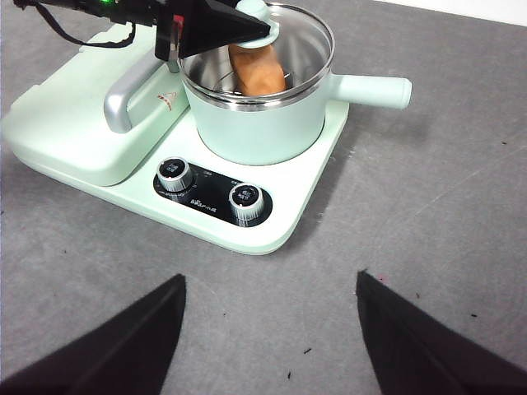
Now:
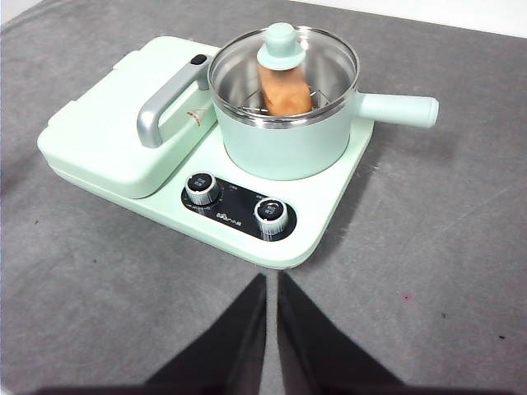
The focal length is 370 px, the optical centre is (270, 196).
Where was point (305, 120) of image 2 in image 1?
[278, 102]
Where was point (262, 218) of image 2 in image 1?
[237, 204]
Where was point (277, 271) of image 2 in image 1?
[253, 257]
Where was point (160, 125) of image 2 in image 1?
[129, 109]
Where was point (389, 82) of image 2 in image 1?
[365, 65]
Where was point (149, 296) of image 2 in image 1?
[123, 286]
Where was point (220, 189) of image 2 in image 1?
[193, 175]
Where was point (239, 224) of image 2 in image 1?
[214, 210]
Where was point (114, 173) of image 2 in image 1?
[81, 159]
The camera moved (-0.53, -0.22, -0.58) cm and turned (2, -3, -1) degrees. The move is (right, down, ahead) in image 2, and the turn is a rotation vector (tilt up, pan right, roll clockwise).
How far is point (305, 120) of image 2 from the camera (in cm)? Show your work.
Match in image 1: (278, 102)
Lens distortion: small
Without the rotation = (278, 102) rotated by (-2, 3, 1) degrees = (299, 116)
Disparity in x = 299 − 305 = -6 px, too small to triangulate
Estimated depth ≈ 34.9 cm
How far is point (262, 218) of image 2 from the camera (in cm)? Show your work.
Match in image 1: (237, 204)
Lens distortion: small
Without the rotation = (237, 204) rotated by (-2, 3, 1) degrees = (256, 216)
Disparity in x = 256 − 262 = -6 px, too small to triangulate
Estimated depth ≈ 36.2 cm
